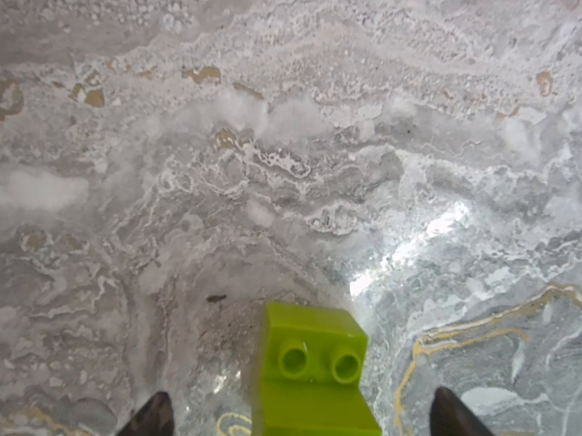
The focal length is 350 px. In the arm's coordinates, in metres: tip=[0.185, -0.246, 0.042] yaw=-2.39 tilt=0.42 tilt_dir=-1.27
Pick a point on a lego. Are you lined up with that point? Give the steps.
Lego: pixel (316, 431)
Going straight down, the gripper lands at: (304, 406)
Error right in the image ≈ 0.002 m
Error up in the image ≈ -0.003 m
Image right, in the arm's axes = (cos(yaw), sin(yaw)) = (cos(-2.39), sin(-2.39)) = (-0.731, -0.683)
Image up, in the arm's axes = (-sin(yaw), cos(yaw)) = (0.683, -0.731)
Move = error right × image right + error up × image up = 0.002 × (-0.731, -0.683) + (-0.003) × (0.683, -0.731) = (-0.004, 0.001) m
New position = tip + move = (0.185, -0.246) + (-0.004, 0.001) = (0.181, -0.245) m
Distance to move = √((-0.004)² + 0.001²) = 0.004 m
Lined up (within 0.02 m)? 0.004 < 0.02, so yes
